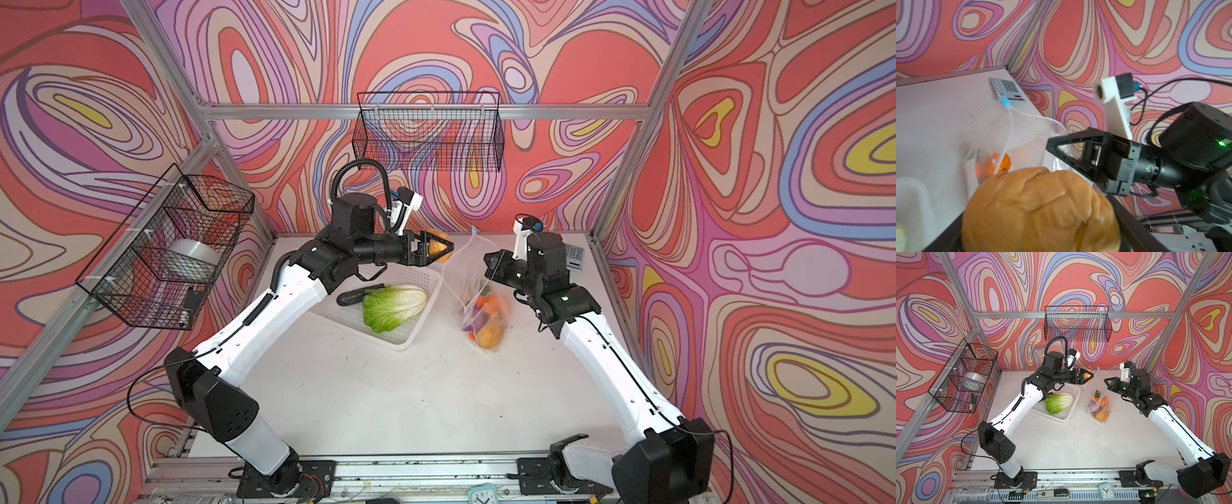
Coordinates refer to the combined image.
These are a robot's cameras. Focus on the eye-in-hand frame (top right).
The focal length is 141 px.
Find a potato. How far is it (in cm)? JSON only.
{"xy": [1038, 209], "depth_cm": 6.1}
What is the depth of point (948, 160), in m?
0.383
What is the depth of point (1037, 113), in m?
0.709
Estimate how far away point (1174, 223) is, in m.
0.607
